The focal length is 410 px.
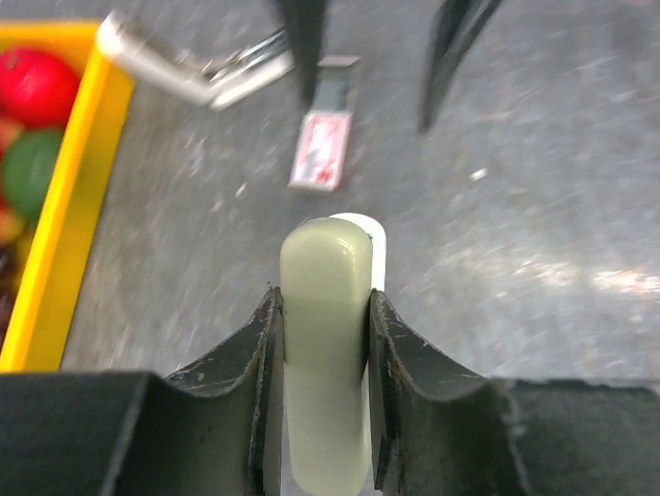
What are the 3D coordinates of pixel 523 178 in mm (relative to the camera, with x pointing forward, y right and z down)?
(322, 156, -55)

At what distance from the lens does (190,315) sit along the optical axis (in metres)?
0.34

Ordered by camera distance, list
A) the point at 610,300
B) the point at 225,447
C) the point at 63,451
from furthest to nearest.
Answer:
the point at 610,300 > the point at 225,447 > the point at 63,451

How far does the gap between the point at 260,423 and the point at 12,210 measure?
0.38 meters

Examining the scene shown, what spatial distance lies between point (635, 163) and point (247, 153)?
320 millimetres

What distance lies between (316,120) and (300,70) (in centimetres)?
16.9

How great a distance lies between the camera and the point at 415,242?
12.84 inches

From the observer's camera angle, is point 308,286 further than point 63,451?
Yes

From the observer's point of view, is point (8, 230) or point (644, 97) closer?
point (644, 97)

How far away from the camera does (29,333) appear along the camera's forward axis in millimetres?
306

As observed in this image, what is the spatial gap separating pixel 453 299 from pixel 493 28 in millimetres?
245

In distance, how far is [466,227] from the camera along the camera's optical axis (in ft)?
1.05

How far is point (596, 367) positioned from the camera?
0.28 m

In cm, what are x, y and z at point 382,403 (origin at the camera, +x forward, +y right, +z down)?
(8.0, 1.0, 3.1)

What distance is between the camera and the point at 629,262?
0.29 meters

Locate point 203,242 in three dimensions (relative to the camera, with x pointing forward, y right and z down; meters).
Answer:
(0.359, -0.111, -0.005)

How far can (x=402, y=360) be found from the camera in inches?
3.29

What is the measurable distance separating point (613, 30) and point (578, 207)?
0.16 m

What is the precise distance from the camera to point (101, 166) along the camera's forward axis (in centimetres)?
37.4

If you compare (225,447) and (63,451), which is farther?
(225,447)

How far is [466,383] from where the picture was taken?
0.229 ft

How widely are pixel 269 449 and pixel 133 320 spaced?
31.5 cm

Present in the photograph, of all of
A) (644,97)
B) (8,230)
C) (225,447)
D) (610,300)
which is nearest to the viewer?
(225,447)
